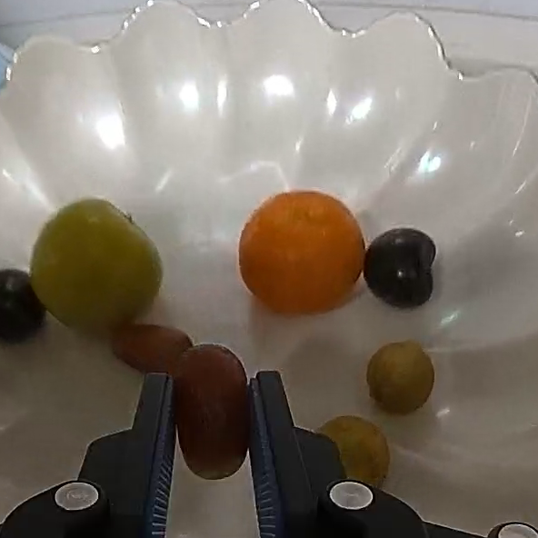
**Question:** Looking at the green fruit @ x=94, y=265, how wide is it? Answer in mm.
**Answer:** Somewhere near 45 mm.

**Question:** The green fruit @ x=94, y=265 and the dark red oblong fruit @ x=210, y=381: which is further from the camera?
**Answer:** Farther: the green fruit

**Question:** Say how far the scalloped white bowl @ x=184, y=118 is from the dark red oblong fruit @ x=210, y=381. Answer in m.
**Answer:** Around 0.170 m, point to point.

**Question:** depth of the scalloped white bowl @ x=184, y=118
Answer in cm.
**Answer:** The depth is 26.6 cm.

